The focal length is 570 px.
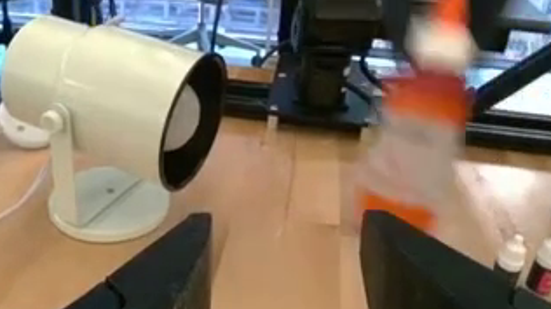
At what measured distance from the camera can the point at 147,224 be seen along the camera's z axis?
47.3cm

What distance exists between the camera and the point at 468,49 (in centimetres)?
25.9

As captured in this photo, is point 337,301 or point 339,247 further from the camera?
point 339,247

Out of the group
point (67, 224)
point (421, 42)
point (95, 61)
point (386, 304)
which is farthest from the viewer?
point (67, 224)

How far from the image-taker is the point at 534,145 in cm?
68.1

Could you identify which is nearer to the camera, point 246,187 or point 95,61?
point 95,61

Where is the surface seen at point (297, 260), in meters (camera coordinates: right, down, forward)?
(0.016, 0.086, 0.465)

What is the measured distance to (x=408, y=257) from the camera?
86 mm

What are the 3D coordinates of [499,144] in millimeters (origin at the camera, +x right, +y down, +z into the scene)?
(257, -13, 682)

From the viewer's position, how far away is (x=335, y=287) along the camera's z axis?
44.3 cm

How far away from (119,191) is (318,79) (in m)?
0.277

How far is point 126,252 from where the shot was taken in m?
0.449

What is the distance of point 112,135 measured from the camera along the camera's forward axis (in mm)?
394

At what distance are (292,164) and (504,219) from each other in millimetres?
209

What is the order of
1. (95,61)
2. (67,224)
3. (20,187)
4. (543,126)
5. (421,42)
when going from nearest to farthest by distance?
(421,42), (95,61), (67,224), (20,187), (543,126)

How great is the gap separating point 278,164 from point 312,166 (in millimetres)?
37

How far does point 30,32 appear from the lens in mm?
419

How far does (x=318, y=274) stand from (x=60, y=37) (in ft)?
0.892

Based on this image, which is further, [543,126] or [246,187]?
[543,126]

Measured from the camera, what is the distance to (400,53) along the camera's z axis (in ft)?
0.826

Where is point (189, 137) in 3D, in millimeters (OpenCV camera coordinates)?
(-69, -14, 439)

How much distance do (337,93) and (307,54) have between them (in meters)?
0.066

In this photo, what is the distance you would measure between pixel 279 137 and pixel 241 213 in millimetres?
161
